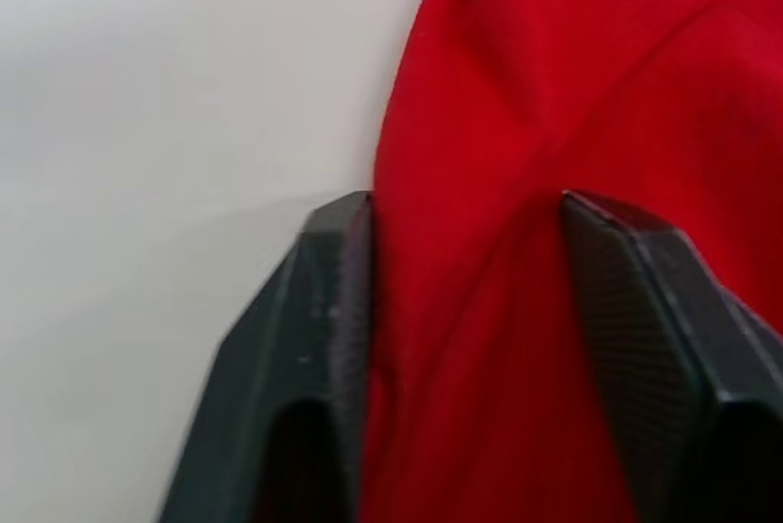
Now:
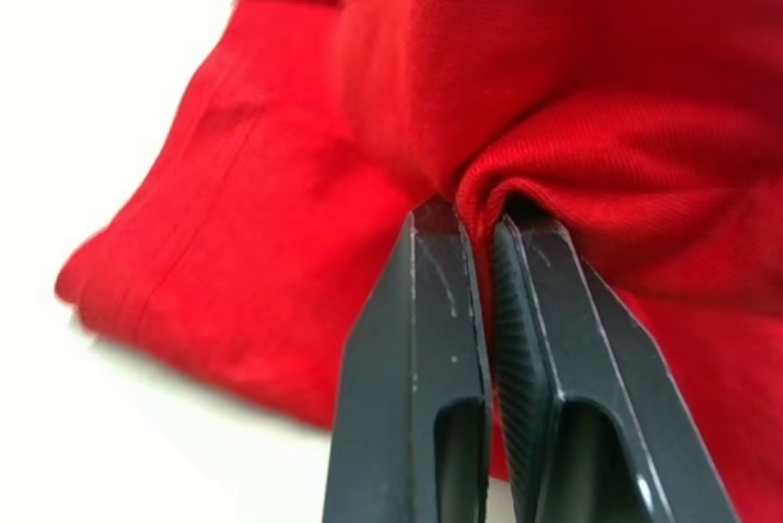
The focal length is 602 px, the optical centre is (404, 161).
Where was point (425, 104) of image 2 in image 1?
moved
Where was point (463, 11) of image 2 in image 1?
moved
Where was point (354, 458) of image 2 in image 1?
on the gripper
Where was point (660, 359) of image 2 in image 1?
on the gripper
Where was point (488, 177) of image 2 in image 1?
moved
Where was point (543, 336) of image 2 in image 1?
on the gripper
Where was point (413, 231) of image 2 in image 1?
on the gripper
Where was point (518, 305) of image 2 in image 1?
on the gripper
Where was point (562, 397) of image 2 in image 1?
on the gripper
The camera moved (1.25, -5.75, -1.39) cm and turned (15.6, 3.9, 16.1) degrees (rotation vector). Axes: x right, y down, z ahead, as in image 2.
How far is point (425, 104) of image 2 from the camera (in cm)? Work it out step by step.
Same point in image 1: it moved, so can't triangulate
Estimated depth ~ 8.4 cm
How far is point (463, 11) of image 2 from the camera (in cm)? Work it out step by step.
Same point in image 1: it moved, so can't triangulate
Estimated depth ~ 7.7 cm
